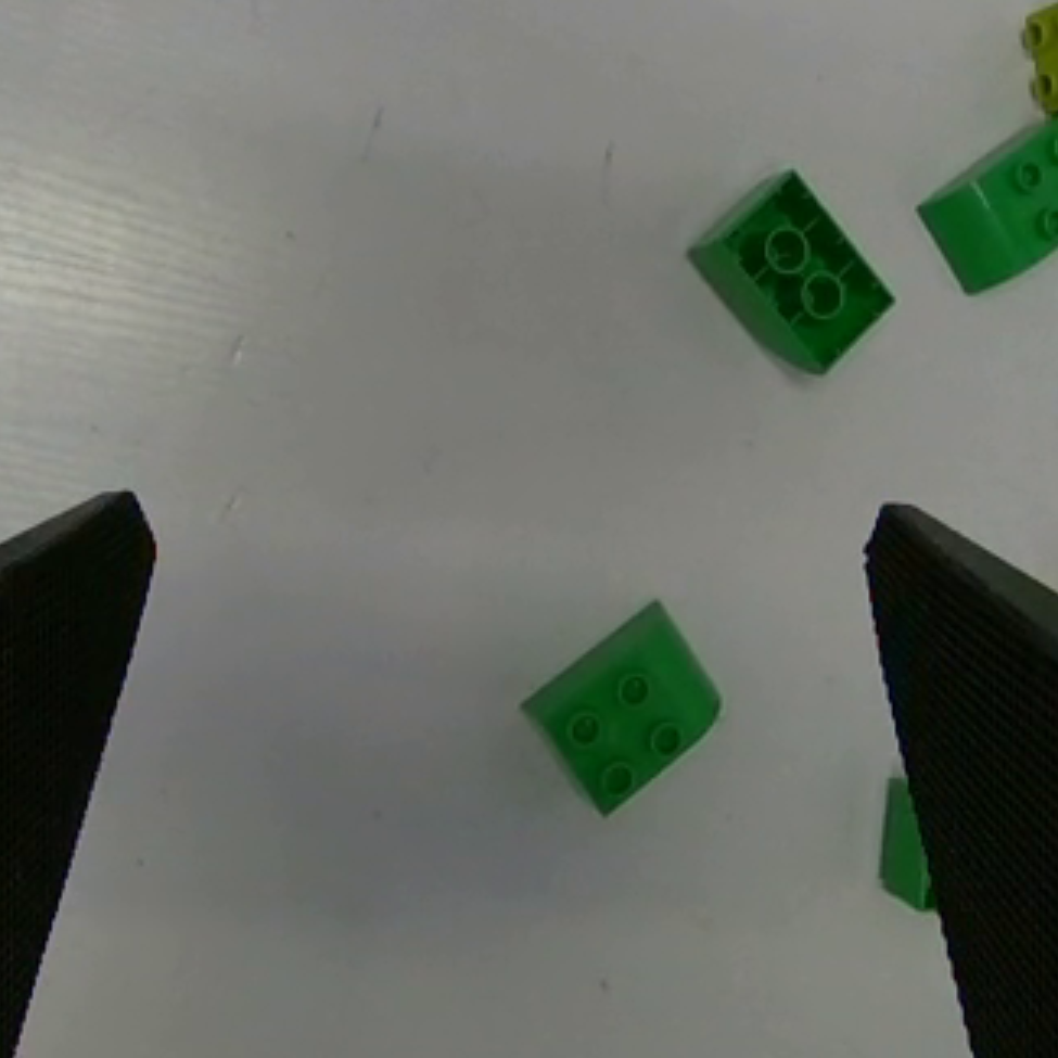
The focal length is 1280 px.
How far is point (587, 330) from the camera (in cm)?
34.5
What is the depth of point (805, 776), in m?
0.360
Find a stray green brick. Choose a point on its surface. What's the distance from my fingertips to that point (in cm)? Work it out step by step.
Where the fingertips would meet: at (501, 521), depth ≈ 14.9 cm
Stray green brick: at (626, 711), depth ≈ 32.6 cm
Forward = object depth - fingertip depth = 32.6 - 14.9 = 17.7 cm
Right of the fingertips ≈ 2.5 cm
Down from the fingertips ≈ 7.0 cm
Distance = √(forward² + right² + down²) = √(17.7² + 2.5² + 7.0²) = 19.2 cm
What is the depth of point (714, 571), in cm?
35.4
